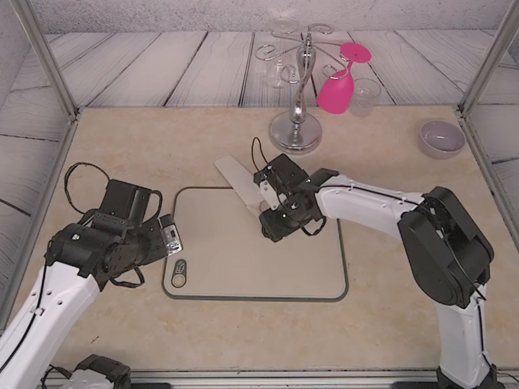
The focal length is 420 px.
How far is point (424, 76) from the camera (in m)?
1.192
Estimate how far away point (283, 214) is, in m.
0.832
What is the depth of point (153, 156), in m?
1.134
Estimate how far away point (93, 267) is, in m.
0.501
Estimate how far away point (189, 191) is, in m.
1.046
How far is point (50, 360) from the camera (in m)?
0.460
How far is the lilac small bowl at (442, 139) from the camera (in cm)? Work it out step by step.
Opposite edges: (418, 139), (467, 139)
Real size ≈ 13.3 cm
Apparent size = 467 - 418 = 49 px
Depth = focal length * real size / apparent size = 420 * 13.3 / 49 = 114.0 cm
